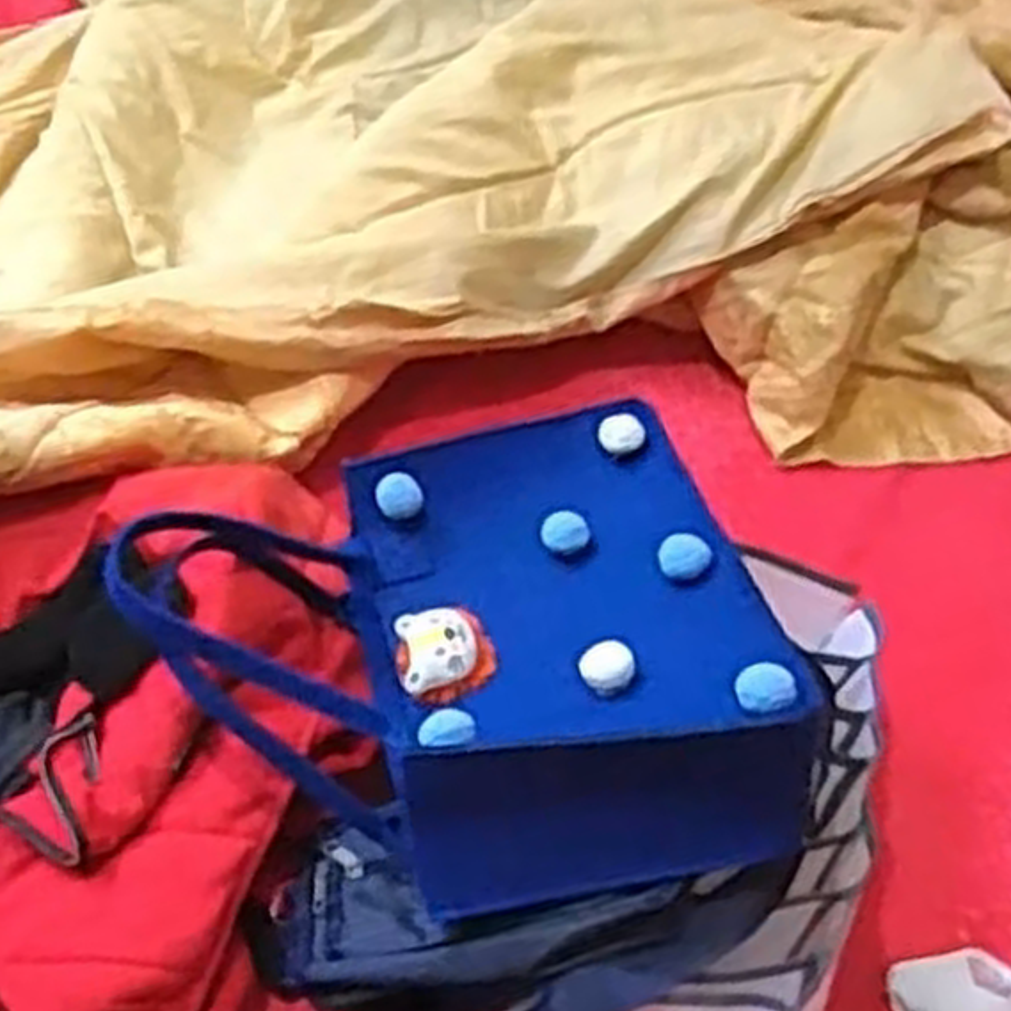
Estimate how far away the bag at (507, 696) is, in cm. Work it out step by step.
Endpoints: (109, 550), (799, 846)
Real span ≈ 42.4 cm
Apparent span = √((799 - 109)² + (846 - 550)²) = 751 px
Focal length ≈ 1380 px
Depth = focal length × real span / apparent span = 1380 × 42.4 / 751 = 77.9 cm
